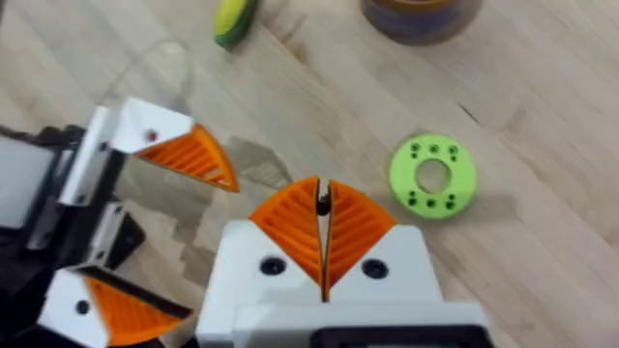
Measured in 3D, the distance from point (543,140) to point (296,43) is 11.4 inches.
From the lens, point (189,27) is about 17.4 inches away.
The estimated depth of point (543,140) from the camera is 14.5 inches.
